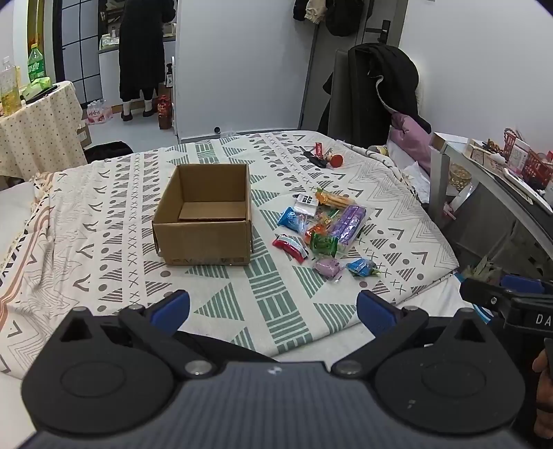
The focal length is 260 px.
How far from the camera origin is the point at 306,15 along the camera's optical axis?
42.79 inches

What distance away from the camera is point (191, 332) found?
1.110 ft

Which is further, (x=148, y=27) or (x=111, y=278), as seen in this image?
(x=148, y=27)

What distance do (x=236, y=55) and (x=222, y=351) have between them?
1.69 meters

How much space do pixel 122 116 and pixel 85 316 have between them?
8.775 ft

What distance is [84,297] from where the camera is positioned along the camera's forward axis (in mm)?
343

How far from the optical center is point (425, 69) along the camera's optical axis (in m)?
0.80

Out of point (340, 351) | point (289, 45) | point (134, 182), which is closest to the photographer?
point (340, 351)

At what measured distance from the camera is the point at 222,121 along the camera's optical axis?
5.550 ft

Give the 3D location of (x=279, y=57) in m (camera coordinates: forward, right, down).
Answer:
(1.471, 0.041, -1.182)

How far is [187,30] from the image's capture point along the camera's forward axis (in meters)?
1.14

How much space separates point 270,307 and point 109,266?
30.0 cm

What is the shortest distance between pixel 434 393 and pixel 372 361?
21 millimetres

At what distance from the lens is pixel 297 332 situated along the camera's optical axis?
356 mm

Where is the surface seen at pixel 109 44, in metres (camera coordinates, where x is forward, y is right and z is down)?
(1.671, -1.649, -1.878)

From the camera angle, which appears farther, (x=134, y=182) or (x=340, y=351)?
(x=134, y=182)

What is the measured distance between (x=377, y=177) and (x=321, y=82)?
3.936 ft

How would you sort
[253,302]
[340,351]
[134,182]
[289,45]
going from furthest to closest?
[289,45] > [134,182] > [253,302] > [340,351]

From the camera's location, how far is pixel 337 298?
0.41 metres

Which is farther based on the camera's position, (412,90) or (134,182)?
(412,90)

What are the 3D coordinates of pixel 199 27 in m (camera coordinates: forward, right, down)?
(1.154, -0.448, -1.229)

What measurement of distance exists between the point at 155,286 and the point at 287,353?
0.23m

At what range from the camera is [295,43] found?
1421 mm
